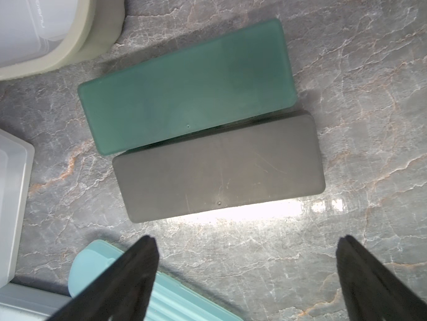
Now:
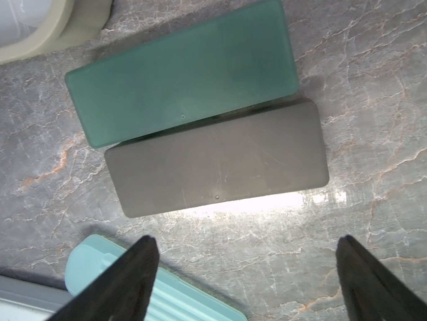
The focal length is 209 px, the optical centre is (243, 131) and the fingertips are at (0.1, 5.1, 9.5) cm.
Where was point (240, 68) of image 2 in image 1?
[242, 82]
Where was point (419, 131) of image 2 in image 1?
[409, 142]
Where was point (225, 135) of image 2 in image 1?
[228, 144]
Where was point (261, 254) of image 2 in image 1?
[260, 259]
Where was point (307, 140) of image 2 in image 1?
[304, 149]
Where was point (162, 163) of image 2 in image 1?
[167, 170]
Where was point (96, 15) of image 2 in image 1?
[110, 32]
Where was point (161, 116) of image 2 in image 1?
[167, 125]
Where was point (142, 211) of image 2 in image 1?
[147, 217]
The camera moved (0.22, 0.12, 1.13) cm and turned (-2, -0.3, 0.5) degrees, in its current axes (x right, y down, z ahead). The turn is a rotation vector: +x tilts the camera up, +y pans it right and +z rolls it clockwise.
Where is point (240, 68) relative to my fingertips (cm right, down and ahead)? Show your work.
Same point in image 1: (242, 82)
Lens distortion: small
Without the rotation = (242, 82) rotated by (2, 0.3, -0.5) degrees = (243, 74)
Parallax in y = 74 - 68 = 6 px, too small to triangulate
Depth by eye ≈ 15.8 cm
Right of the camera ≈ -0.2 cm
Down from the camera ≈ -4.4 cm
From the fingertips = (right, down, depth) - fingertips = (-0.2, -4.4, 15.8) - (0.1, 5.1, 9.5) = (-0.3, -9.5, 6.3) cm
If I closed now, would that point be between the fingertips? no
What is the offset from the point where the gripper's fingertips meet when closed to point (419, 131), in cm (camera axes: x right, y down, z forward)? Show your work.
Same point in image 1: (409, 142)
Lens distortion: small
Without the rotation = (409, 142) rotated by (2, 0.3, -0.5) degrees = (411, 133)
Parallax in x = 411 - 419 = -8 px, too small to triangulate
Depth by eye ≈ 17.6 cm
Right of the camera = (x - centre x) × depth / focal length = (419 - 243) × 17.6 / 209 = 14.8 cm
Down from the camera = (y - centre y) × depth / focal length = (131 - 131) × 17.6 / 209 = 0.0 cm
From the fingertips = (right, down, depth) - fingertips = (14.8, 0.0, 17.6) - (0.1, 5.1, 9.5) = (14.7, -5.1, 8.1) cm
If I closed now, would that point be between the fingertips? no
